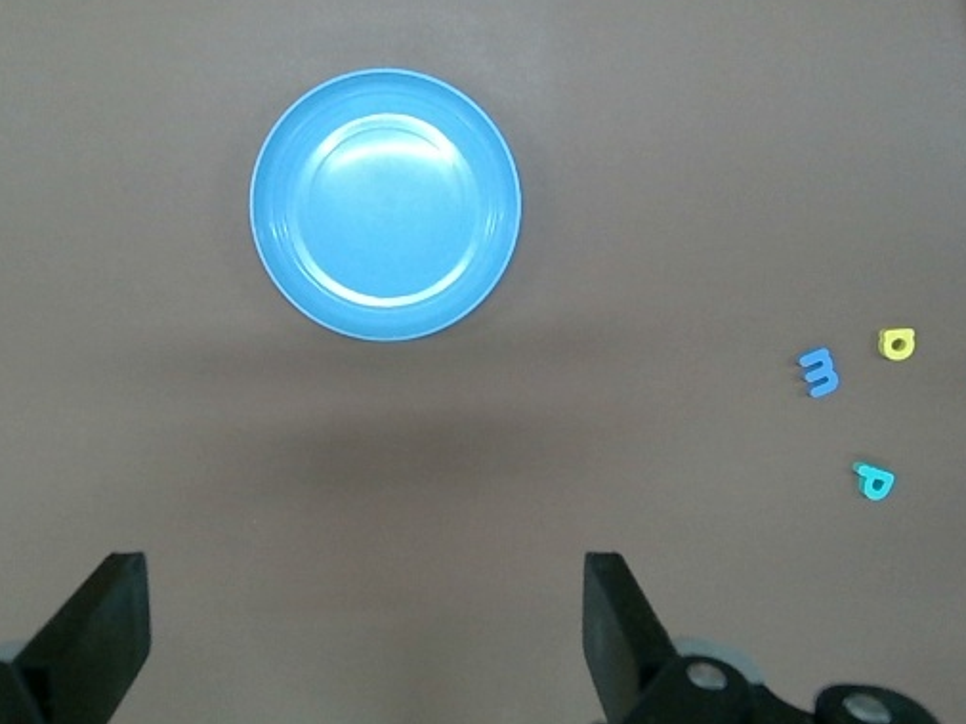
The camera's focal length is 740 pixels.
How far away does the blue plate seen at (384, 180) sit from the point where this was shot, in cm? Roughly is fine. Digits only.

55

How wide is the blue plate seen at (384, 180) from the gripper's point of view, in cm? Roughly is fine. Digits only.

20

